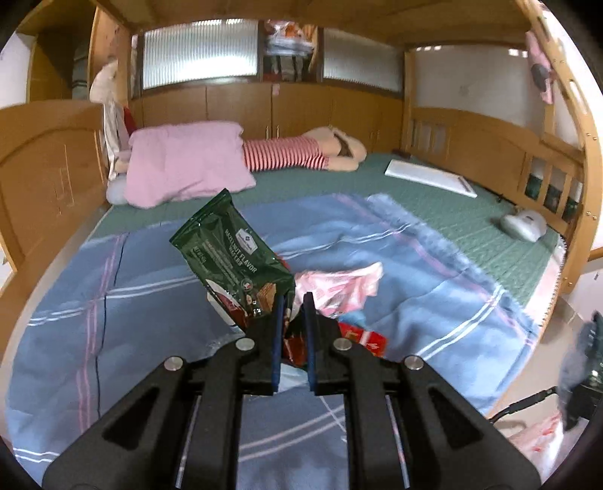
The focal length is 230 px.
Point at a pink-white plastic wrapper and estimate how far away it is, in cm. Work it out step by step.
Pixel: (339, 288)
Edge pixels: (335, 272), (340, 315)
Size in pixels = √((340 − 335)² + (315 − 272)²) = 43 px
True size ≈ 5.7 cm
Distance = focal length × true size ÷ size in pixels = 230 × 5.7 ÷ 43 = 30.5 cm
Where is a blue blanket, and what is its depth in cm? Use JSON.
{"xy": [151, 332], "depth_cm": 28.3}
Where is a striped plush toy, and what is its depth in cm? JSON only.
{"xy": [302, 153], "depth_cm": 104.2}
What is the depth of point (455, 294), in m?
0.347
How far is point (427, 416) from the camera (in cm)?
4.0
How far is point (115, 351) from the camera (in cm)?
23.9
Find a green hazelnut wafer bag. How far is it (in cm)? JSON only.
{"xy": [230, 260], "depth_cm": 13.6}
